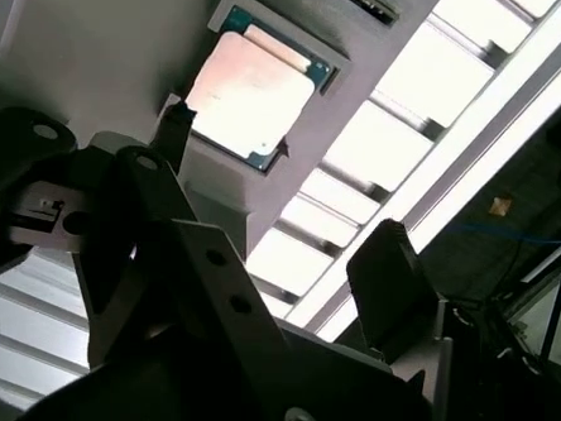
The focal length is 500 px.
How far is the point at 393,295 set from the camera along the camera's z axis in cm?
13.7

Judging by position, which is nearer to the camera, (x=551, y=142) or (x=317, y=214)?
(x=317, y=214)

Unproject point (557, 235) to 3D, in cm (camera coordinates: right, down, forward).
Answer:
(68.3, 6.3, 128.5)

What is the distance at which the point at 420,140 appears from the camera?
0.790 feet

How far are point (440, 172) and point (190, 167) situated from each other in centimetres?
12.1

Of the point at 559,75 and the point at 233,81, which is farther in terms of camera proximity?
the point at 559,75

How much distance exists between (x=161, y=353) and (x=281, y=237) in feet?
0.626

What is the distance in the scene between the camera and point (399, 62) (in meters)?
0.220

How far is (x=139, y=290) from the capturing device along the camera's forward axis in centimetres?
9.7

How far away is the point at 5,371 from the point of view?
0.304 meters

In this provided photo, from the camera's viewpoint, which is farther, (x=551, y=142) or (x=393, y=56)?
(x=551, y=142)

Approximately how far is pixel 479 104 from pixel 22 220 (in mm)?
202

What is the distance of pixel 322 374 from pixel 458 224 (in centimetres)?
124.9

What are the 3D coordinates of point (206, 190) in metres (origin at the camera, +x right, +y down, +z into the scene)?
(-0.036, -0.010, 0.239)

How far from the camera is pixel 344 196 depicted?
0.254 m

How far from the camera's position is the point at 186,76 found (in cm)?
21.0

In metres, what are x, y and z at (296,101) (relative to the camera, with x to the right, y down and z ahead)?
(0.006, -0.044, 0.204)

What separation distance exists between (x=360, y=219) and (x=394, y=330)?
13.5cm

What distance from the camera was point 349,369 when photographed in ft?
0.293

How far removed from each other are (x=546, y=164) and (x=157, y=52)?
1180 mm

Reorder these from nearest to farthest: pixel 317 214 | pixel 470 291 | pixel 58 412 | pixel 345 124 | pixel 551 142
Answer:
pixel 58 412 → pixel 345 124 → pixel 317 214 → pixel 551 142 → pixel 470 291

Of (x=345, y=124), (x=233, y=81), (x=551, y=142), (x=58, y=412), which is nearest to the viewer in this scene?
(x=58, y=412)

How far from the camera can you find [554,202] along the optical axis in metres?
1.235
